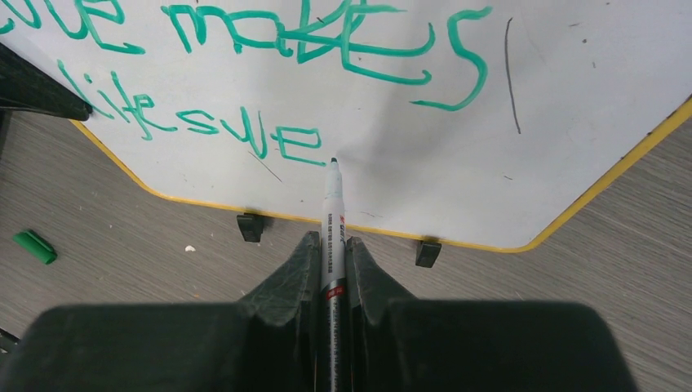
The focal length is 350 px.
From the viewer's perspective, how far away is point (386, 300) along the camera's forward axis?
79 mm

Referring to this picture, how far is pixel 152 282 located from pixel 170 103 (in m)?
0.223

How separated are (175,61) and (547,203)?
0.200 m

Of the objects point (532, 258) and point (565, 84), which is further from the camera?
point (532, 258)

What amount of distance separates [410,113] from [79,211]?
33.8 cm

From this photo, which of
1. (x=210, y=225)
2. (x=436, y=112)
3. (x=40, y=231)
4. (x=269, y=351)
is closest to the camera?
(x=269, y=351)

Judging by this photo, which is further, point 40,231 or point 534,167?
point 40,231

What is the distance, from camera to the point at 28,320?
36.9 centimetres

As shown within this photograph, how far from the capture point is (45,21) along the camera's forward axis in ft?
0.485

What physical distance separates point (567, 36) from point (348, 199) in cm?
14.9

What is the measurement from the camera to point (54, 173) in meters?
0.331

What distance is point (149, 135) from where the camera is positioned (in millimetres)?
212

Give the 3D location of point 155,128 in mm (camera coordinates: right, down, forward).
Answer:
(-108, -42, 204)

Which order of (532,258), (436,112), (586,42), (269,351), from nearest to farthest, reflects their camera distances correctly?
(269,351), (586,42), (436,112), (532,258)

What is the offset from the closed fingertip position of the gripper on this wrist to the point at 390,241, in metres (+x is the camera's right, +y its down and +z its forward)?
(0.043, 0.016, 0.143)

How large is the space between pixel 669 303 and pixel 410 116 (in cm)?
27.1

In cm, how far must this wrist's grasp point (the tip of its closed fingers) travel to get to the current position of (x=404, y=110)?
6.4

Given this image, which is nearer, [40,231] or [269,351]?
[269,351]

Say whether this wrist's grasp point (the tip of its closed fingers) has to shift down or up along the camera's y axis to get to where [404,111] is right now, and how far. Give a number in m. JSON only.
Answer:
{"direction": "up", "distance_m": 0.057}

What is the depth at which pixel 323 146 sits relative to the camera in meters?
0.188

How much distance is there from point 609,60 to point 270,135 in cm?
14.6

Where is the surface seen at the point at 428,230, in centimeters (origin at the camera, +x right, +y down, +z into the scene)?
(6.1, 2.1, 24.8)

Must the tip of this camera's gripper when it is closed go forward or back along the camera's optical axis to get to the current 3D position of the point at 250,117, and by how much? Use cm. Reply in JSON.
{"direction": "forward", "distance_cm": 2.8}

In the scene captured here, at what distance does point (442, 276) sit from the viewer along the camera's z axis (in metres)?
0.290

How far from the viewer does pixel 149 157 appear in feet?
0.776

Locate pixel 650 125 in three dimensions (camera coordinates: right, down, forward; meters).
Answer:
(0.118, -0.029, 0.133)

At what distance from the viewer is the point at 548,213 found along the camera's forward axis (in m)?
0.200
